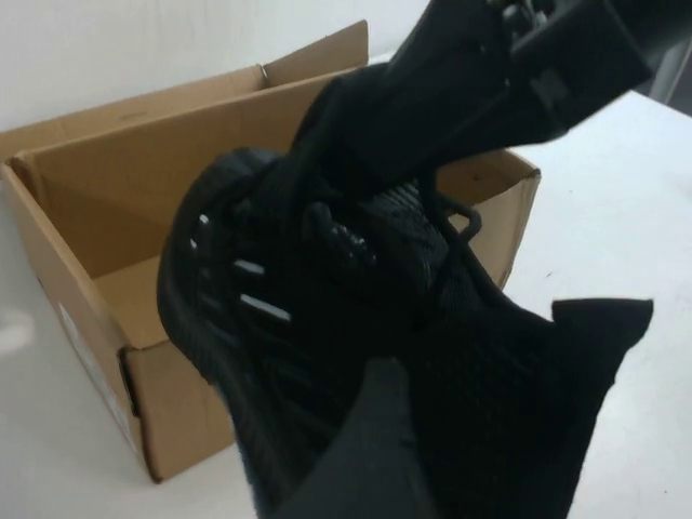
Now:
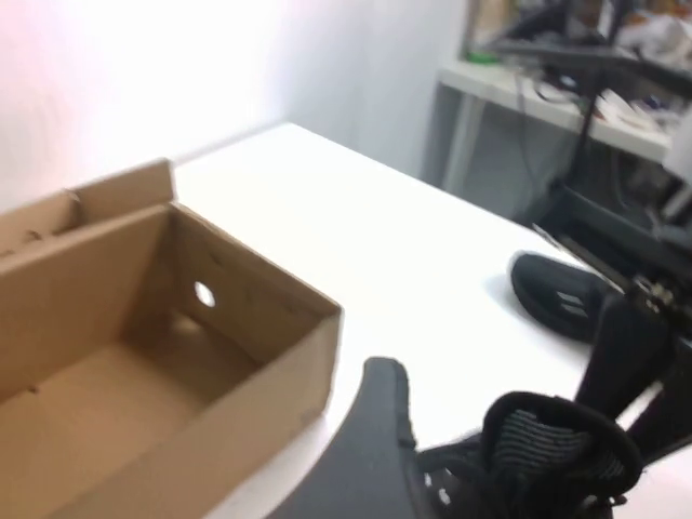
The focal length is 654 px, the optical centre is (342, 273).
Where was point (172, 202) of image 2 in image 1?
[364, 65]
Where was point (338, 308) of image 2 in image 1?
[536, 172]
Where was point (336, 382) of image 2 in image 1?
[516, 270]
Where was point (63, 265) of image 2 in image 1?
[257, 112]
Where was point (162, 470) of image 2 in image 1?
hidden
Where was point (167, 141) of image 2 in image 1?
hidden
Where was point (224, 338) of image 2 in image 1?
hidden
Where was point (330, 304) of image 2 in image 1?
[527, 167]
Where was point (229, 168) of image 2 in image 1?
hidden
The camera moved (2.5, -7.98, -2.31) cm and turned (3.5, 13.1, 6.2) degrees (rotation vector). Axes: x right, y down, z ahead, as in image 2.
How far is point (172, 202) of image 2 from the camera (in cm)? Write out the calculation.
Match in image 1: (364, 65)
Lens distortion: small
With the camera's turn undone = (364, 65) rotated by (-3.5, -13.1, -6.2) degrees = (193, 111)
Disparity in y = 111 − 202 = -91 px
Pixels from centre = 111 − 273 = -162 px
Depth = (focal length × move down − pixels from centre × move ahead) / disparity = (654 × (-7.98) − (-162) × (-2.31)) / (-91) = (-5218.92 − 374.22) / (-91) = -5593.14 / (-91) = 61.5 cm
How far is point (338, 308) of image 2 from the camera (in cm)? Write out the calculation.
Match in image 1: (536, 172)
Lens distortion: small
With the camera's turn undone = (536, 172) rotated by (-3.5, -13.1, -6.2) degrees = (371, 204)
Disparity in y = 204 − 308 = -104 px
Pixels from centre = 204 − 273 = -69 px
Depth = (focal length × move down − pixels from centre × move ahead) / disparity = (654 × (-7.98) − (-69) × (-2.31)) / (-104) = (-5218.92 − 159.39) / (-104) = -5378.31 / (-104) = 51.7 cm
